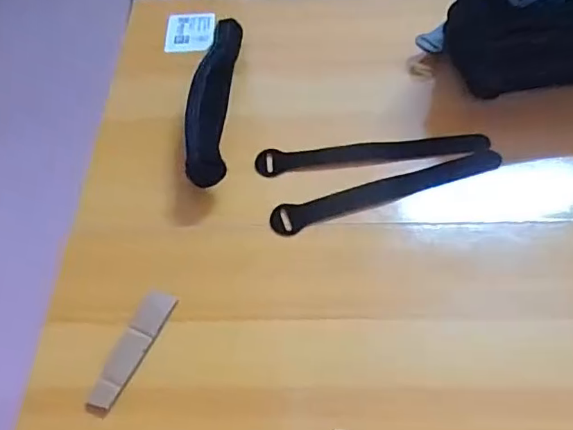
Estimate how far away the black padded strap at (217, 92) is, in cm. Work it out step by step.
Edges: (220, 20), (200, 188)
Real size ≈ 15.1 cm
Size in pixels = √((220 - 200)² + (188 - 20)²) = 169 px
Focal length ≈ 530 px
Distance = focal length · real size / size in pixels = 530 · 15.1 / 169 = 47.4 cm
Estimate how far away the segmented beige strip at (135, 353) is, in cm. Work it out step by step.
Edges: (165, 293), (91, 413)
Real size ≈ 9.6 cm
Size in pixels = √((165 - 91)² + (413 - 293)²) = 141 px
Distance = focal length · real size / size in pixels = 530 · 9.6 / 141 = 36.1 cm
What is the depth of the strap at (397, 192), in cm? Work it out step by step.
Edges: (270, 227), (496, 152)
Real size ≈ 19.6 cm
Size in pixels = √((496 - 270)² + (227 - 152)²) = 238 px
Distance = focal length · real size / size in pixels = 530 · 19.6 / 238 = 43.6 cm
